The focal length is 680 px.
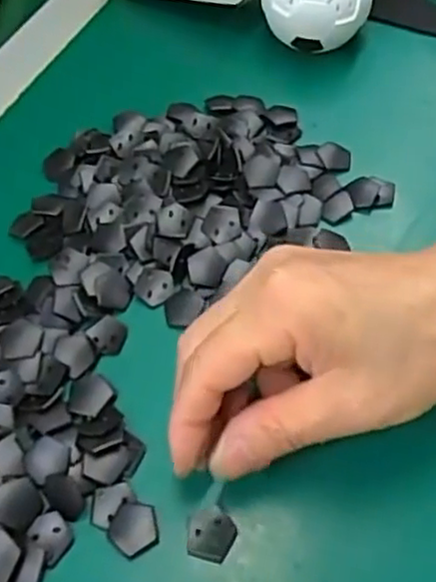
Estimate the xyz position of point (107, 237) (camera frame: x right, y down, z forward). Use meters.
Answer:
(-0.055, -0.027, 0.337)

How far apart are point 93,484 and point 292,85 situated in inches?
9.63

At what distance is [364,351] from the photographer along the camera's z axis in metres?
0.220

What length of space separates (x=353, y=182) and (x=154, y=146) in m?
0.105

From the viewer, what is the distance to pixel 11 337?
301 mm

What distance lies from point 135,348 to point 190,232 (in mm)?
64

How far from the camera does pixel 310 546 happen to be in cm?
26.8

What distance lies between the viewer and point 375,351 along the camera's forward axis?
0.219 meters

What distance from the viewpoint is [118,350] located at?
30.8cm

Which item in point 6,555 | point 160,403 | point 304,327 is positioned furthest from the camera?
point 160,403

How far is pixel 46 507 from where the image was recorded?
0.886ft

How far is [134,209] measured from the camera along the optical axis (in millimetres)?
339

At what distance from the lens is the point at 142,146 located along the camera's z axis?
352mm

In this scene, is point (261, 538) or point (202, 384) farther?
point (261, 538)

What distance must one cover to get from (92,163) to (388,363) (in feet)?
0.673

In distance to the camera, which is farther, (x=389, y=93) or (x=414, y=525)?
(x=389, y=93)

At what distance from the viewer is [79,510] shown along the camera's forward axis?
27.0 cm

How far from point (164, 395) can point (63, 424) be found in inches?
1.72

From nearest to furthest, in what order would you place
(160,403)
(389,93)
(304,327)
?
(304,327) → (160,403) → (389,93)

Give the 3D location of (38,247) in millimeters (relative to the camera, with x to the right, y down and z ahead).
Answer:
(-89, -22, 334)

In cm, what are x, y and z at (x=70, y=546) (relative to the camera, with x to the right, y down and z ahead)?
(-5.6, 9.6, 26.5)

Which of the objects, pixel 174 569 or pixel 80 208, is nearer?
pixel 174 569

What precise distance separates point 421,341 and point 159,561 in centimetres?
12.7
